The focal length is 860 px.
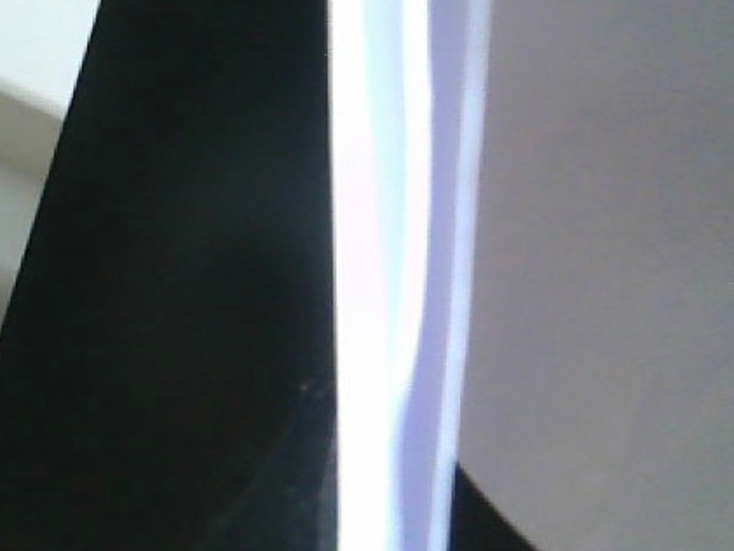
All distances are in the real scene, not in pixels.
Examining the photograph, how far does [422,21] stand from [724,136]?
0.774 ft

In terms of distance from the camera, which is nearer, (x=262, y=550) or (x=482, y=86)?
(x=262, y=550)

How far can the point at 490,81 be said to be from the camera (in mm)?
372

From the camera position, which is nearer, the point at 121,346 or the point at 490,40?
the point at 490,40

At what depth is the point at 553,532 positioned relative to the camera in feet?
1.129

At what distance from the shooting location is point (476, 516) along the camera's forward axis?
0.084 meters

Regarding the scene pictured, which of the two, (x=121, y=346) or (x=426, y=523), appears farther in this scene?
(x=121, y=346)

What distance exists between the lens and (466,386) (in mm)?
418

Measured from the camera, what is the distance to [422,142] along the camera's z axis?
13.5 cm

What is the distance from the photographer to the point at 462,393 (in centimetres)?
41.7

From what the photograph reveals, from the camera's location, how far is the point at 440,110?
12.45 inches

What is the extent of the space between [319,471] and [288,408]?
1.245 feet

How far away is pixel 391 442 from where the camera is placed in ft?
0.322

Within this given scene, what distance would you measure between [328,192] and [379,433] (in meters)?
0.290

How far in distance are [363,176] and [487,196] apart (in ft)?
0.784

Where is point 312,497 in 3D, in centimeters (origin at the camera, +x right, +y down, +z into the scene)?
(-0.5, 2.2, 8.7)

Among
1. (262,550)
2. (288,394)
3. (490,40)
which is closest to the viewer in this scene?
(262,550)

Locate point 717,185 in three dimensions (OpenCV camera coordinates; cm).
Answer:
(14.1, -3.6, 35.0)

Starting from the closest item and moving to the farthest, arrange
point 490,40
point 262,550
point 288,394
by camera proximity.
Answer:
point 262,550 < point 490,40 < point 288,394

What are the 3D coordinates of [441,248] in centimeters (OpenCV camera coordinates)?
(1.6, -0.6, 17.9)

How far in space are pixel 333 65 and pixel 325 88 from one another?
0.017 metres

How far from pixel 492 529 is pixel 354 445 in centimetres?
2.8

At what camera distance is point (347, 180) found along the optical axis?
0.226 meters
